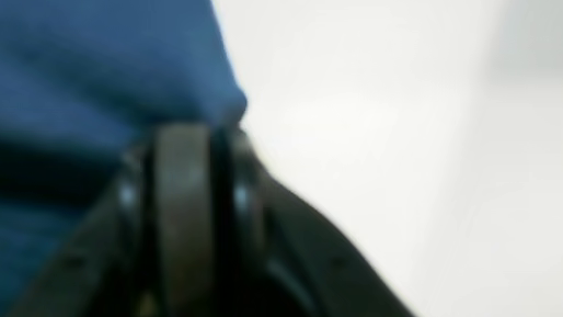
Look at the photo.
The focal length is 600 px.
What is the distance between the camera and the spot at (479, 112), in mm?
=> It's about 213 mm away.
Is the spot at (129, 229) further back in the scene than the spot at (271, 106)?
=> nope
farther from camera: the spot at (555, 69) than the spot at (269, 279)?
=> yep
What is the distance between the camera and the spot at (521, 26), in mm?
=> Roughly 226 mm.
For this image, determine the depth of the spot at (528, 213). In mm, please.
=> Around 212 mm.
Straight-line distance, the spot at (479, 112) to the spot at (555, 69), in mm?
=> Around 37 mm.
